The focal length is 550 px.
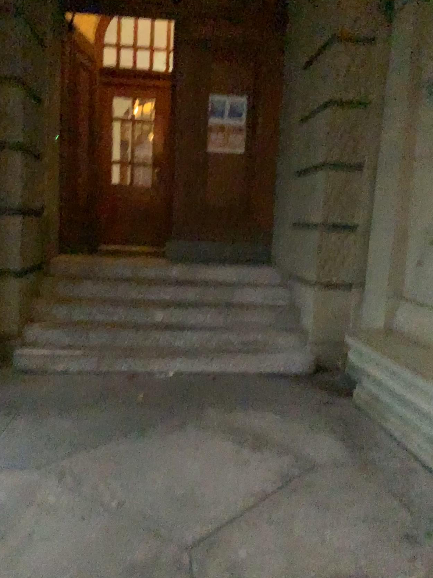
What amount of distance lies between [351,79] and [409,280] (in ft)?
5.88

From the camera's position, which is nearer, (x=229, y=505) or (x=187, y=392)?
(x=229, y=505)

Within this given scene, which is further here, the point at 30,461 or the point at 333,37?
the point at 333,37

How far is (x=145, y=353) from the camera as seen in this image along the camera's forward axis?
4.54m

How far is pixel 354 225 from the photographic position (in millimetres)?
4729

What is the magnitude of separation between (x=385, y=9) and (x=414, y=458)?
353cm

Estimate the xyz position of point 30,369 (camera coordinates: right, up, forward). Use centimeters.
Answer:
(-140, -61, 416)

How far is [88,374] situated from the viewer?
413 centimetres

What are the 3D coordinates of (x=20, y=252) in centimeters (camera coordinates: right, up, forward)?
(-160, 30, 447)

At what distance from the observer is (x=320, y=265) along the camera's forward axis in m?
4.84

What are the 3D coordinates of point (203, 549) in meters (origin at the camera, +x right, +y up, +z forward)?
(-0.05, -0.96, 2.04)

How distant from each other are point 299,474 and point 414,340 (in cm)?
141

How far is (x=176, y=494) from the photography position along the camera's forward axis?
7.99ft

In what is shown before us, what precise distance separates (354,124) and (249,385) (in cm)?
234

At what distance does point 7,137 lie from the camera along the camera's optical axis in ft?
14.2

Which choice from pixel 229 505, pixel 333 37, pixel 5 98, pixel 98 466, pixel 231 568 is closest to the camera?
pixel 231 568

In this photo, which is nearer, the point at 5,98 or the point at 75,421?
the point at 75,421

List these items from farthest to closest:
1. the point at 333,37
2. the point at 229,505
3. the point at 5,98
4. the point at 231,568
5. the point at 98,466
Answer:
the point at 333,37 → the point at 5,98 → the point at 98,466 → the point at 229,505 → the point at 231,568

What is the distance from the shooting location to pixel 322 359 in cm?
481

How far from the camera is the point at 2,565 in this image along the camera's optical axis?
1902mm

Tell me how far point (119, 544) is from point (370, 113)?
390 centimetres

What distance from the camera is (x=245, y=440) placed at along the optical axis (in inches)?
121

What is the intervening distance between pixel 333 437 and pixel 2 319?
9.26ft
